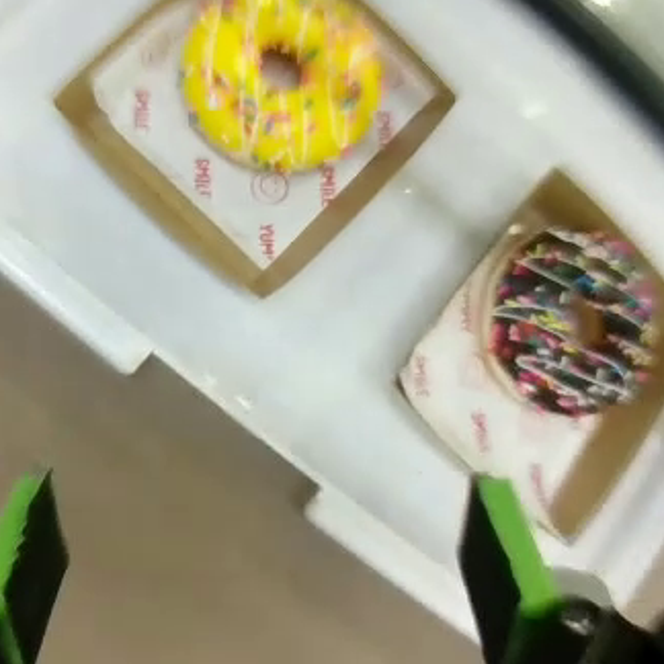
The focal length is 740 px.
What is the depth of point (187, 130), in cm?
34.7
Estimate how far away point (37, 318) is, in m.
0.34
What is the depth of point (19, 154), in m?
0.33
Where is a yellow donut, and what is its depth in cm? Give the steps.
Pixel: (287, 130)
Endpoints: (183, 75), (380, 75)
Span in pixels = 380 - 183 = 197 px
True span ≈ 9.1 cm
Depth = focal length · true span / span in pixels = 740 · 9.1 / 197 = 34.2 cm
